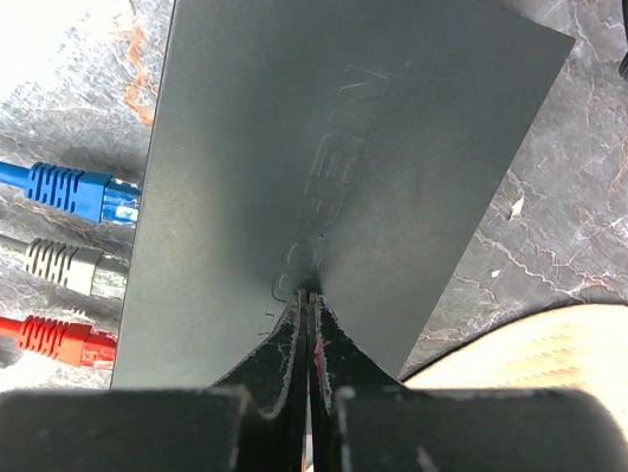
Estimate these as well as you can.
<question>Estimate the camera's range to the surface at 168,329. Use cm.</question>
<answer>15.4 centimeters</answer>
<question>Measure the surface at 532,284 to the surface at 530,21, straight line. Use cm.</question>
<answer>10.8 centimeters</answer>
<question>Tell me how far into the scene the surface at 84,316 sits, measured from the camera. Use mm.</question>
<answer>177 millimeters</answer>
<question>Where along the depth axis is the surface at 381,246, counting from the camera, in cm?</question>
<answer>14.2 centimeters</answer>
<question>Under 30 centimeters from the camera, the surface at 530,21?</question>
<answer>yes</answer>
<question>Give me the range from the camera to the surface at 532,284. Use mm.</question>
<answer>187 millimeters</answer>
